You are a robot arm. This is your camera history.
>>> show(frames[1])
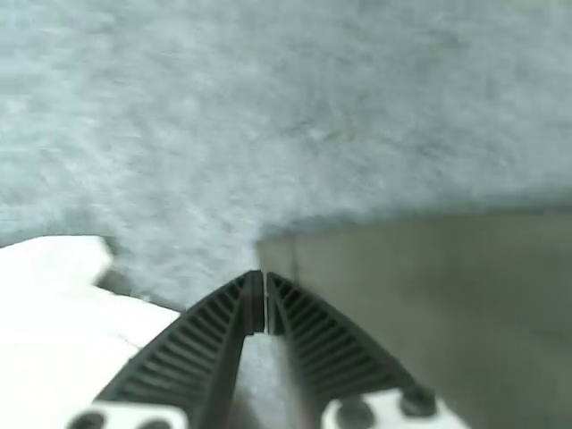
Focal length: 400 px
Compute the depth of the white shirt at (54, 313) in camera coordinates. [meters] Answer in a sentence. The scene depth at the white shirt at (54, 313) is 0.191 m.
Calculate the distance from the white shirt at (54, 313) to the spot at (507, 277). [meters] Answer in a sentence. The white shirt at (54, 313) and the spot at (507, 277) sit about 0.212 m from each other.
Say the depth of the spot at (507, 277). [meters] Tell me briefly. The spot at (507, 277) is at a depth of 0.186 m.
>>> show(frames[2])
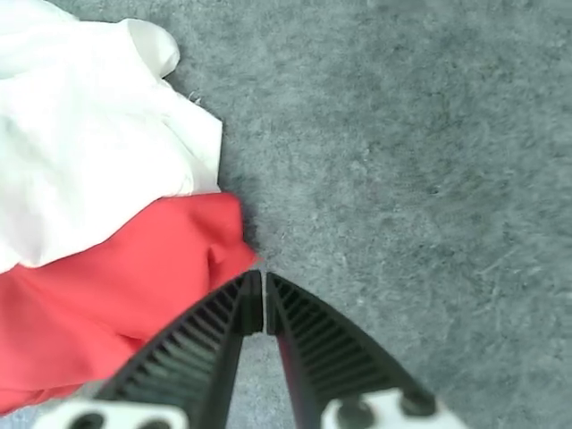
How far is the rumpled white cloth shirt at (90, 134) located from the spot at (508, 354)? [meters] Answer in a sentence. Taking depth into account, the rumpled white cloth shirt at (90, 134) and the spot at (508, 354) are 0.285 m apart.
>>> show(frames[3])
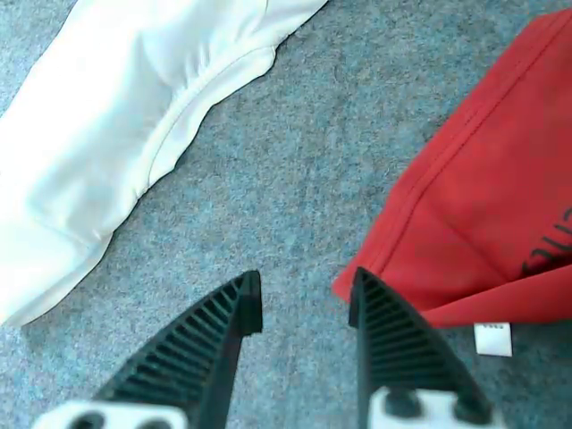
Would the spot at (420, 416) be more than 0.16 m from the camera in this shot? no
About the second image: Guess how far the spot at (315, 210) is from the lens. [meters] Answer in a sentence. Looking through the camera, the spot at (315, 210) is about 0.254 m away.
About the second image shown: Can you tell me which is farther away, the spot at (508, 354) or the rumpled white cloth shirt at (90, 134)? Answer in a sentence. Between the spot at (508, 354) and the rumpled white cloth shirt at (90, 134), the greater distance from the camera belongs to the spot at (508, 354).
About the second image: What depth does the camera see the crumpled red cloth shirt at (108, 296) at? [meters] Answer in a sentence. The crumpled red cloth shirt at (108, 296) is at a depth of 0.222 m.
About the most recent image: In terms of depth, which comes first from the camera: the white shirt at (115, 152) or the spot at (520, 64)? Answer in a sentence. Of the white shirt at (115, 152) and the spot at (520, 64), the camera is closer to the spot at (520, 64).
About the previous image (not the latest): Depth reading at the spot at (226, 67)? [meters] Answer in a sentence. From where the picture was taken, the spot at (226, 67) is about 0.246 m away.
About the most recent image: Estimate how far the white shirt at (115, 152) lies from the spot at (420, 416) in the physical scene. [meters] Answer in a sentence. Going straight from the spot at (420, 416) to the white shirt at (115, 152) covers 0.253 m.
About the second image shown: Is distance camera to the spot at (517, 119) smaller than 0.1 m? no
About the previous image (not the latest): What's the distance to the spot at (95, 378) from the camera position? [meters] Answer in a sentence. The spot at (95, 378) lies at roughly 0.243 m from the camera.
